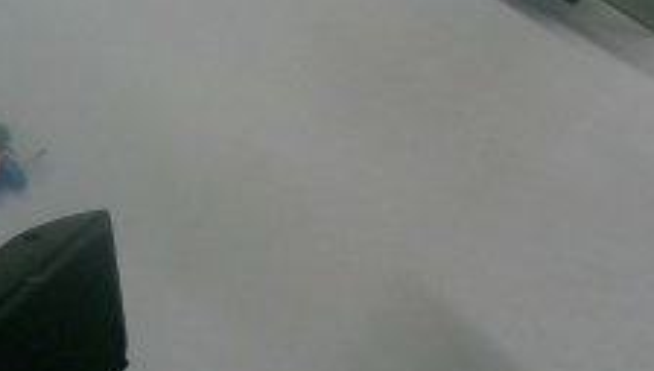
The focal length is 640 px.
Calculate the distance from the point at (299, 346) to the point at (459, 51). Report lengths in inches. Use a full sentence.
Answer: Measured in 3D, the distance from the point at (299, 346) to the point at (459, 51) is 3.8 in.
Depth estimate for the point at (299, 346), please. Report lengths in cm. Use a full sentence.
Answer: The point at (299, 346) sits 15.5 cm from the camera.
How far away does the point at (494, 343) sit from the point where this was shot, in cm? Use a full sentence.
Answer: Seen from the camera, the point at (494, 343) lies at a depth of 15.1 cm.
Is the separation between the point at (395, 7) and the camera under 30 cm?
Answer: yep
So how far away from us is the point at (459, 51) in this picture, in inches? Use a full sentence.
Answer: The distance between the lens and the point at (459, 51) is 7.4 in.
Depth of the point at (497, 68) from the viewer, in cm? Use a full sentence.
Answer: Looking through the camera, the point at (497, 68) is about 18.4 cm away.
